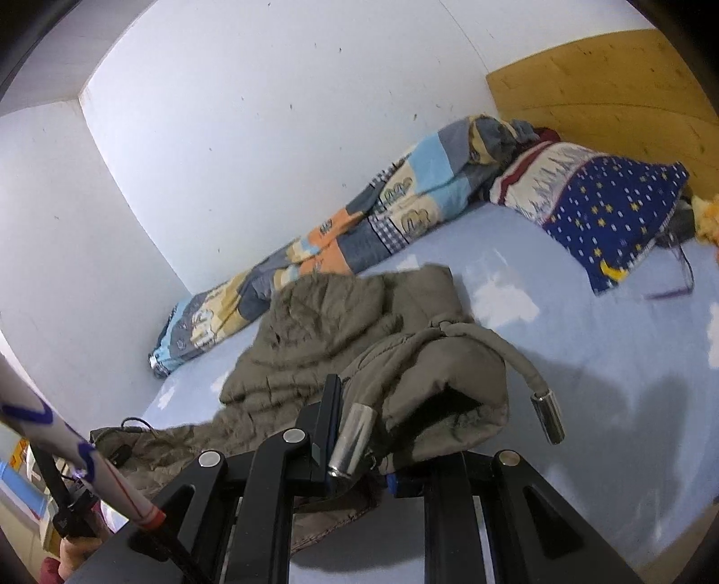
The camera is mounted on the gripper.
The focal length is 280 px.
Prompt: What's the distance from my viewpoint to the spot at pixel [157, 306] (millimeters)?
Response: 1175 mm

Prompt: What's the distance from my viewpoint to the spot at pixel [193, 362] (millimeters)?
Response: 956 mm

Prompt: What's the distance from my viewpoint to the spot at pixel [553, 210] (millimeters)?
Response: 451 mm

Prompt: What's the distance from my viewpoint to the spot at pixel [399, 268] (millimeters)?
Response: 674 mm

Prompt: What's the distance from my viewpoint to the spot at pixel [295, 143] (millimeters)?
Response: 1020 mm

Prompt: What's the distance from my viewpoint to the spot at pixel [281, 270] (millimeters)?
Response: 868 mm

